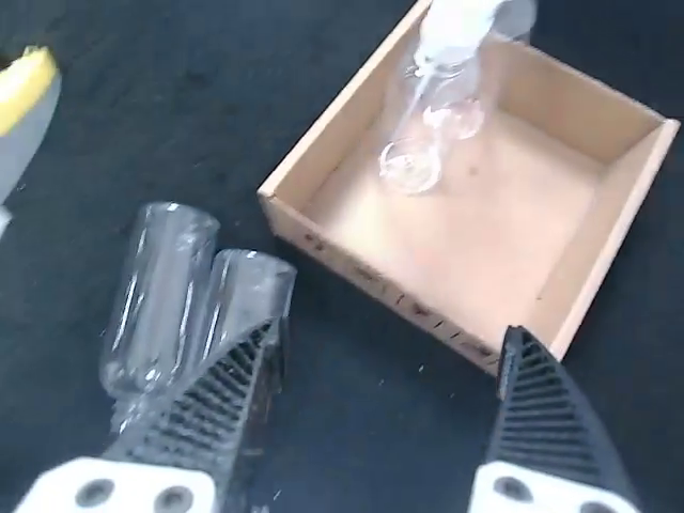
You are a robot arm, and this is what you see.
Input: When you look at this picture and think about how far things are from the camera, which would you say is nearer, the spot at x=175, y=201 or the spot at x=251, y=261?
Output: The spot at x=251, y=261.
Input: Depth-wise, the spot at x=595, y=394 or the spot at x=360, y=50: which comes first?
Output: The spot at x=595, y=394.
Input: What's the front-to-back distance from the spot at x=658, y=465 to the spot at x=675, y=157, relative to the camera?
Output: 5.3 centimeters.
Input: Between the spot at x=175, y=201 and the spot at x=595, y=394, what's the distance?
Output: 25.0 centimeters.
